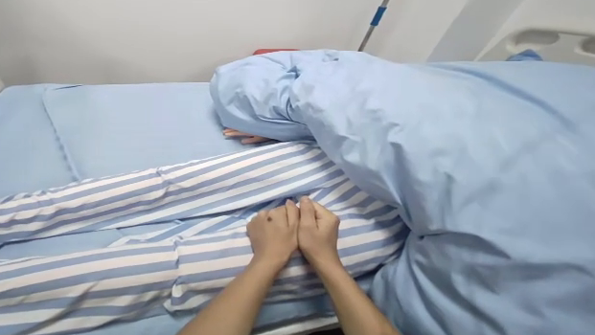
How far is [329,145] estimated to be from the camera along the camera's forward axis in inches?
22.50

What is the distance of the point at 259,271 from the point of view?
0.41 meters

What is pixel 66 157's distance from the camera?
60.9 cm

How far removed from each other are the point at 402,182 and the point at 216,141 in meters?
0.49

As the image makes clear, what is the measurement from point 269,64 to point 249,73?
2.40 inches

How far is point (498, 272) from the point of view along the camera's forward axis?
40.4 cm

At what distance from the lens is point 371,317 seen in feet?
1.40

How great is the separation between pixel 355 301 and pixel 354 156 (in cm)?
24.5

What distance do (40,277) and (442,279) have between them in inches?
20.80

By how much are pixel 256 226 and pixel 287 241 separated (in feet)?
0.18

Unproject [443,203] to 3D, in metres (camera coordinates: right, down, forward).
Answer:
(0.168, 0.049, 0.432)

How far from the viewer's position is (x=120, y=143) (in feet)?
2.22

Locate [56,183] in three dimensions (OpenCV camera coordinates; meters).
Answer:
(-0.504, 0.051, 0.558)

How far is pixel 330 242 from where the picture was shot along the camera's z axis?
47.1 cm

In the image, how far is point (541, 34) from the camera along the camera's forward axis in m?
1.36

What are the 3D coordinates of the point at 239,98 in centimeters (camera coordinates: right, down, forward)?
(-14.0, -21.9, 68.1)

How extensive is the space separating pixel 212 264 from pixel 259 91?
445mm

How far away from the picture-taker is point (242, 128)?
2.551ft
